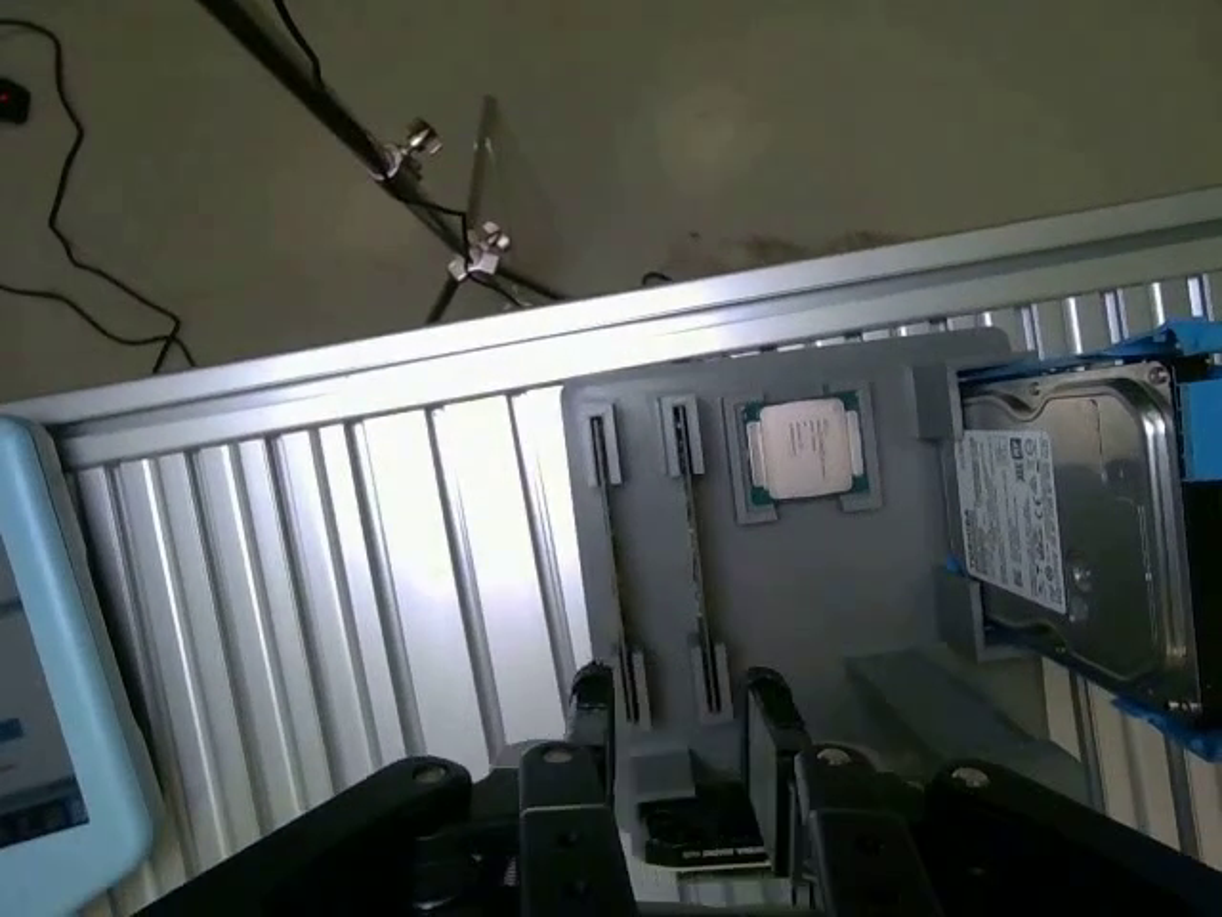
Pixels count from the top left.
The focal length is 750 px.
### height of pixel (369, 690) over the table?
It's 0cm up.

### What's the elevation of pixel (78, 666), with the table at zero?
It's 4cm up.

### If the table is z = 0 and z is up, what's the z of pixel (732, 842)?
It's 8cm up.

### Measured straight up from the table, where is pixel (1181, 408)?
Its height is 16cm.

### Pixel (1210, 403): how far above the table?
Its height is 16cm.

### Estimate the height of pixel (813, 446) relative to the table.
Its height is 2cm.

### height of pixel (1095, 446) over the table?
It's 13cm up.

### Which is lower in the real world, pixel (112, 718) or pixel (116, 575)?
Pixel (116, 575) is lower.

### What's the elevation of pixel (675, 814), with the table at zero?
Its height is 6cm.

